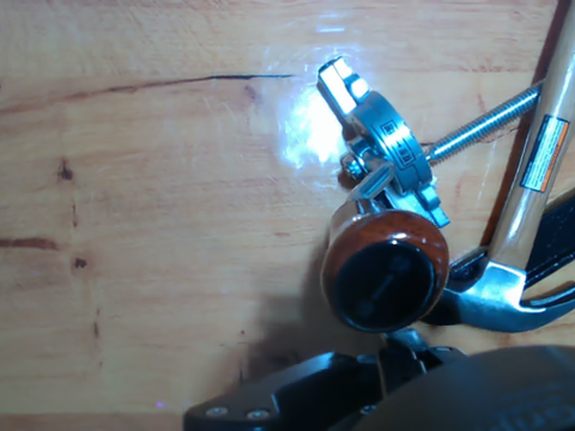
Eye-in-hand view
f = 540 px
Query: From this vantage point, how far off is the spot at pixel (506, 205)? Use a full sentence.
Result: The spot at pixel (506, 205) has a depth from the camera of 40.2 cm.
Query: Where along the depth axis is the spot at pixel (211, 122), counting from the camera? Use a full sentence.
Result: The spot at pixel (211, 122) sits 43.8 cm from the camera.
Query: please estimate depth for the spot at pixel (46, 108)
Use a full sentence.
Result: The spot at pixel (46, 108) has a depth from the camera of 44.2 cm.
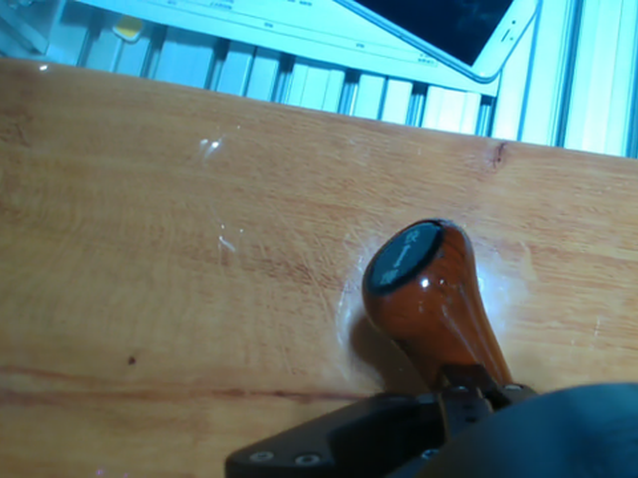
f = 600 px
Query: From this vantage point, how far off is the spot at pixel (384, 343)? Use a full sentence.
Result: The spot at pixel (384, 343) has a depth from the camera of 35.6 cm.
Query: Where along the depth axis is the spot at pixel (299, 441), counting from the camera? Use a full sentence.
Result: The spot at pixel (299, 441) sits 11.3 cm from the camera.
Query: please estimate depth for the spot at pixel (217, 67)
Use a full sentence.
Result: The spot at pixel (217, 67) has a depth from the camera of 40.9 cm.
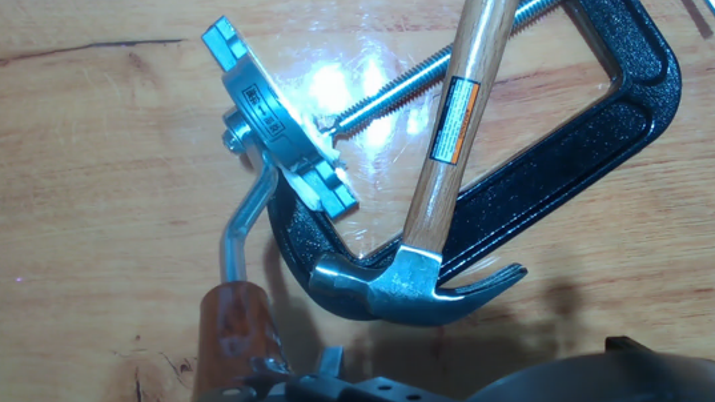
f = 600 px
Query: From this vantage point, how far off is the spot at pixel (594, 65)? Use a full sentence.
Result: The spot at pixel (594, 65) has a depth from the camera of 42.3 cm.
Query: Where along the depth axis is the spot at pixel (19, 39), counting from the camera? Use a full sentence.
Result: The spot at pixel (19, 39) sits 43.1 cm from the camera.
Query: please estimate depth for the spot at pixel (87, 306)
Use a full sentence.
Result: The spot at pixel (87, 306) has a depth from the camera of 43.3 cm.
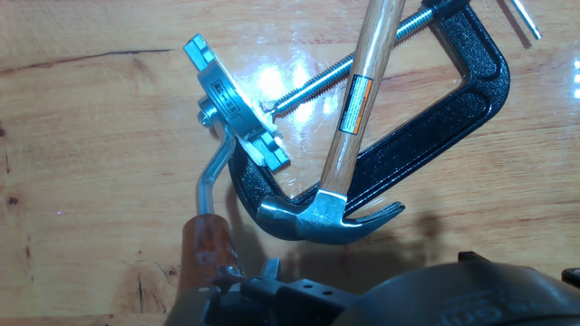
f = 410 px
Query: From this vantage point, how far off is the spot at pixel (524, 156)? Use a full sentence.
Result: The spot at pixel (524, 156) has a depth from the camera of 42.6 cm.
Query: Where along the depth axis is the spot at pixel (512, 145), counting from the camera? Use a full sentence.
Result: The spot at pixel (512, 145) sits 42.6 cm from the camera.
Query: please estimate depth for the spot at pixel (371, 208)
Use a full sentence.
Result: The spot at pixel (371, 208) has a depth from the camera of 42.5 cm.
